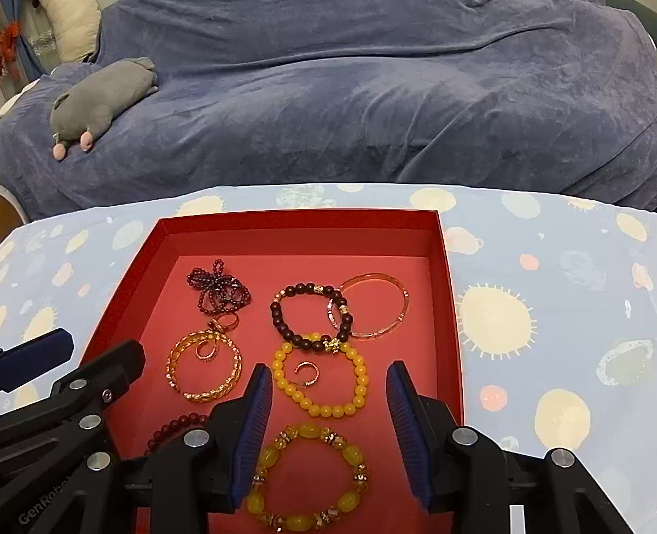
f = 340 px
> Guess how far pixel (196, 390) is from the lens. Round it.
8 in
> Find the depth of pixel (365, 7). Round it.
33 in
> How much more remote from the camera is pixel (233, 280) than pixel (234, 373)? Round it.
2 in
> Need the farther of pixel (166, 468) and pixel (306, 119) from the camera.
pixel (306, 119)
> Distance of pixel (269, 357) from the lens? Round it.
9 in
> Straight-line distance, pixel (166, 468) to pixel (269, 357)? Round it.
7 in
